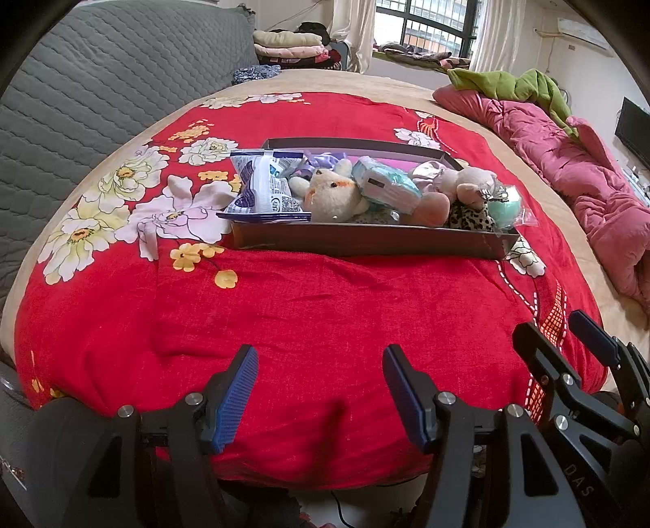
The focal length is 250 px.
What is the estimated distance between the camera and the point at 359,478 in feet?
0.436

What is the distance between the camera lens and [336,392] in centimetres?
15.2

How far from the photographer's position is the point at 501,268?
0.745ft

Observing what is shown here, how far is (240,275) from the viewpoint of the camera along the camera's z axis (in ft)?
0.630

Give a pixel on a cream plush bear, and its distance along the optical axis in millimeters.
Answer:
[331,197], 200 millimeters

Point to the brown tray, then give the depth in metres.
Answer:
(366, 244), 0.212 metres

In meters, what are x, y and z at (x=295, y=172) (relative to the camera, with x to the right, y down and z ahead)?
(-0.027, -0.113, 0.234)

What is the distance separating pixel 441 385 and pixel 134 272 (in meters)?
0.279

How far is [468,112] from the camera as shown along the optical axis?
2.431ft

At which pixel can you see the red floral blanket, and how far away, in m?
(309, 317), 0.181 m

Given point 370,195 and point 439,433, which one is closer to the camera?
point 439,433

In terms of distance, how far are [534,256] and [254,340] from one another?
31.8 cm

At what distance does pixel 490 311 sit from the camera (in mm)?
198

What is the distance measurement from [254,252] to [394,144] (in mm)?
298

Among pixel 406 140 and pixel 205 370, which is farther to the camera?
pixel 406 140

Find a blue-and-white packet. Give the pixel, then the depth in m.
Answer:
(264,187), 0.182 m

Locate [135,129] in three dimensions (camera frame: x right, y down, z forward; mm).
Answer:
(-517, -428, 444)

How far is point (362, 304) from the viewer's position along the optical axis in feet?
0.635

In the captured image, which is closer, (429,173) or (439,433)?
(439,433)

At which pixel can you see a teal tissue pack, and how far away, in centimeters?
[384,185], 18.4 centimeters

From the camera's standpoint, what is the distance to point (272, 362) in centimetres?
16.0

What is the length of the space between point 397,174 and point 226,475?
267mm
